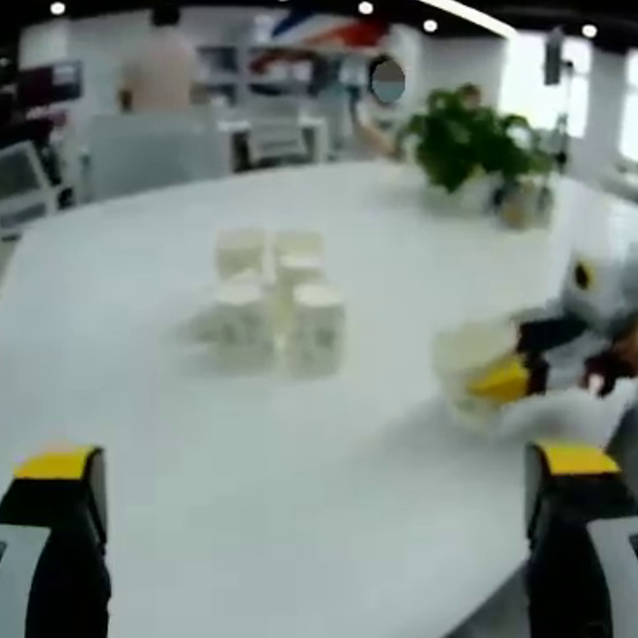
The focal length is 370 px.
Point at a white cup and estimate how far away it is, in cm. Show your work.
Position in the image: (315, 334)
Edges: (316, 282), (316, 372)
Apparent size = 372 - 282 = 90 px
True size: about 9.4 cm
Distance = focal length * true size / apparent size = 370 * 9.4 / 90 = 38.6 cm
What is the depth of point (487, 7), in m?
3.78
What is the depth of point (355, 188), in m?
1.03
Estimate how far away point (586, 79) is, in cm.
345.0
